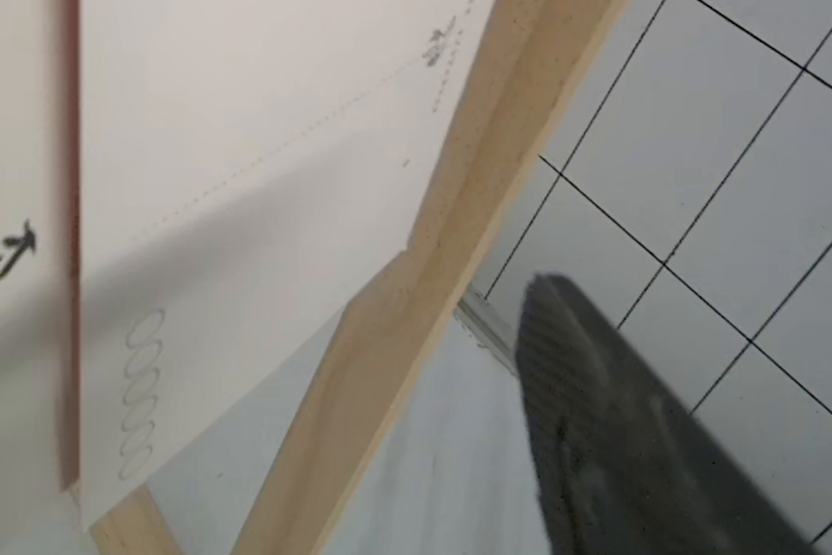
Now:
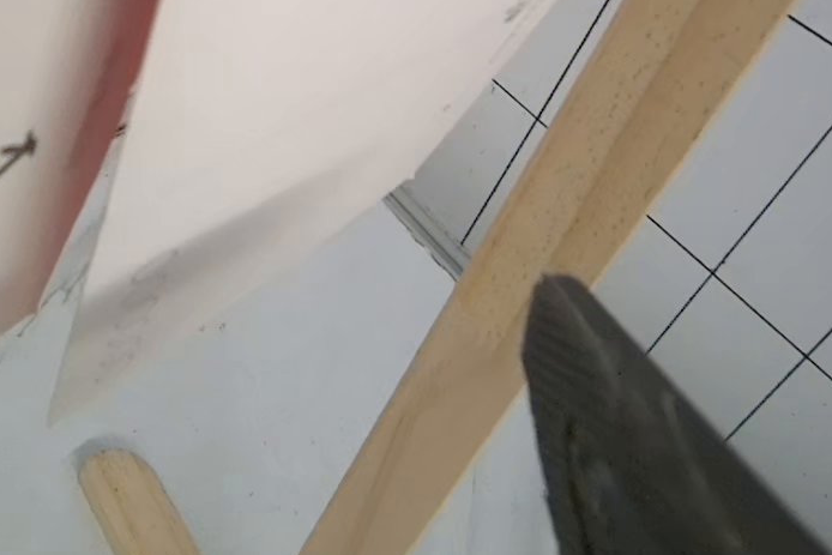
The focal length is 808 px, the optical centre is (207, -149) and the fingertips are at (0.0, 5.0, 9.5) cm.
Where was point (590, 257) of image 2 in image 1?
[476, 216]
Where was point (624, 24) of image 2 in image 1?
[498, 12]
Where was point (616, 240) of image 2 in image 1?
[498, 199]
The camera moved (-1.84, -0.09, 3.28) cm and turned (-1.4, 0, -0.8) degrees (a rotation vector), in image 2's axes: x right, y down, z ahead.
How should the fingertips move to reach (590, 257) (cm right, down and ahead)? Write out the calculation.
Match in image 1: (476, 216)
Lens distortion: small
Without the rotation = (476, 216) rotated by (1.4, 0, 0.8) degrees = (468, 196)
Shift in x = 468 − 590 = -122 px
Pixels from centre = 468 − 207 = 261 px
Depth = (focal length × move right − pixels from centre × move ahead) ÷ shift = (808 × (-1.84) − 261 × 3.28) ÷ (-122) = (-1486.72 − 856.08) ÷ (-122) = -2342.8 ÷ (-122) = 19.2 cm
Right of the camera ≈ 9.1 cm
Down from the camera ≈ 9.1 cm
Offset = (right, down, depth) − fingertips = (9.1, 9.1, 19.2) − (0.0, 5.0, 9.5) = (9.1, 4.1, 9.7) cm
Would closing now pinch that exact spot? no
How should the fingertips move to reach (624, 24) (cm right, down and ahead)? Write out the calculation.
Match in image 1: (498, 12)
Lens distortion: small
Without the rotation = (498, 12) rotated by (1.4, 0, 0.8) degrees = (495, -4)
Shift in x = 495 − 624 = -129 px
Pixels from centre = 495 − 207 = 288 px
Depth = (focal length × move right − pixels from centre × move ahead) ÷ shift = (808 × (-1.84) − 288 × 3.28) ÷ (-129) = (-1486.72 − 944.64) ÷ (-129) = -2431.36 ÷ (-129) = 18.8 cm
Right of the camera ≈ 9.6 cm
Down from the camera ≈ 3.8 cm
Offset = (right, down, depth) − fingertips = (9.6, 3.8, 18.8) − (0.0, 5.0, 9.5) = (9.6, -1.2, 9.3) cm
Would closing now pinch that exact spot? no
